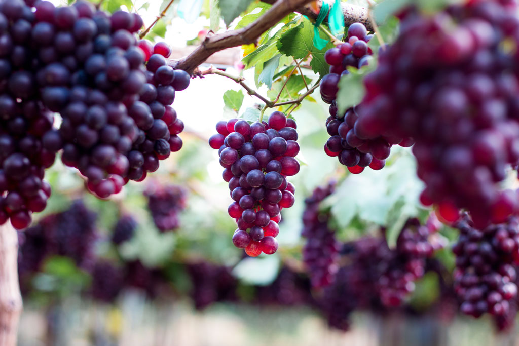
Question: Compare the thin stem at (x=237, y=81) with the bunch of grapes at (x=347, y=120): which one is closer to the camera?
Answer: The bunch of grapes

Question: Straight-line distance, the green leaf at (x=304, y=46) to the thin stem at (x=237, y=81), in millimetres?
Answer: 97mm

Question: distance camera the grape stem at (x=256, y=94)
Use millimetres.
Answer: 779mm

